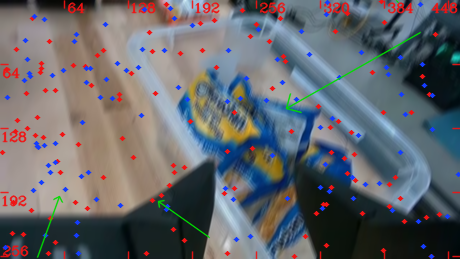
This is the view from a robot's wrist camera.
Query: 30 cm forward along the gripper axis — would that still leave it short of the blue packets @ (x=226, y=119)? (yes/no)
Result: No.
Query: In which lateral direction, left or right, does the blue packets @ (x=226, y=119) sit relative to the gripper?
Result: Left.
